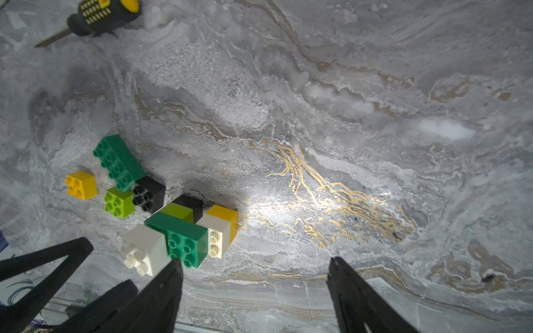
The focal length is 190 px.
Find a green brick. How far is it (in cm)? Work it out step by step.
Location: (125, 169)
Edges: (102, 139), (133, 183)
Size in the image = √((133 − 102)² + (183 − 139)²) = 54 px
Real size ≈ 6.5 cm
Depth = focal length × real size / size in the image = 190 × 6.5 / 54 = 22.9 cm
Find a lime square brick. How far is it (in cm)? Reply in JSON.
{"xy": [119, 200], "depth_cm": 25.8}
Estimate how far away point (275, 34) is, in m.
0.156
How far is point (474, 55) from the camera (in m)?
0.122
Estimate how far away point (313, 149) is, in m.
0.171
